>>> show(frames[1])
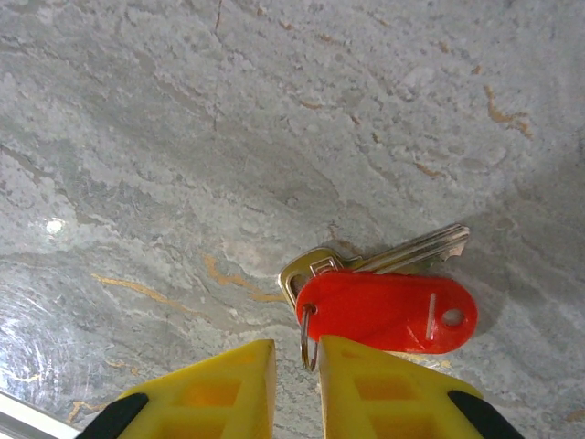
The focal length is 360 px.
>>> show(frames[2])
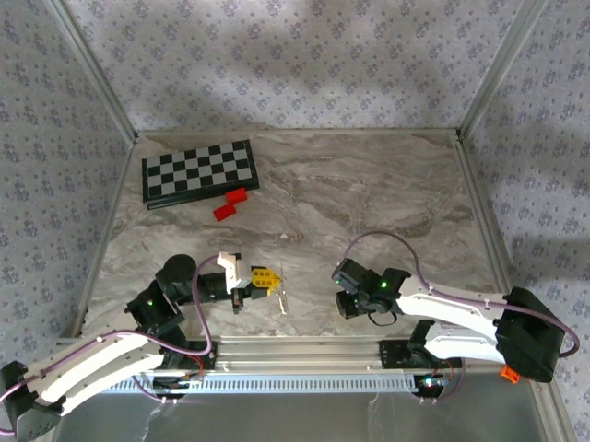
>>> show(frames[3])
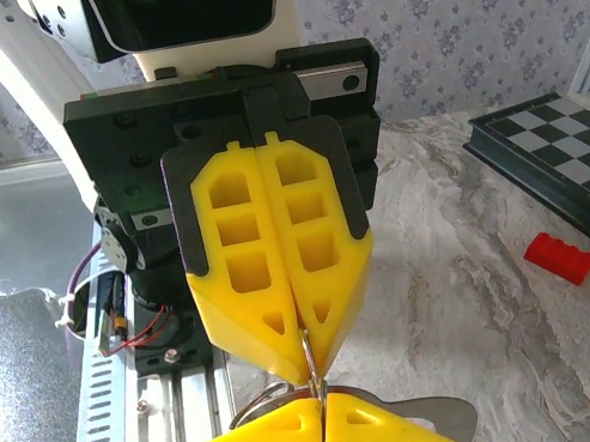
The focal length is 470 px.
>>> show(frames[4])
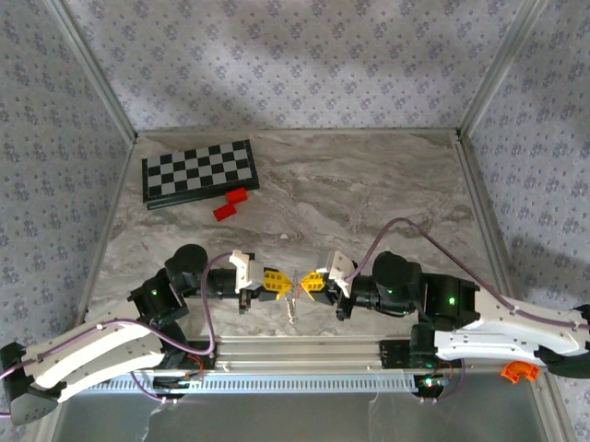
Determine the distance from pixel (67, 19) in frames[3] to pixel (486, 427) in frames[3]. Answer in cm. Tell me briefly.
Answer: Looks like 40.5 cm.
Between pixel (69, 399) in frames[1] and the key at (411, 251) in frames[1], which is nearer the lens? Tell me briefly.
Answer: I'd say the key at (411, 251) in frames[1].
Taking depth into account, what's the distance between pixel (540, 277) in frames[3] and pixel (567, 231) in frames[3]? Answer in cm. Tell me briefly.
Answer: Roughly 9.2 cm in a straight line.
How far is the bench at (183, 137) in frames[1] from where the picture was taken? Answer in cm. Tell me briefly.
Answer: Around 10.3 cm.
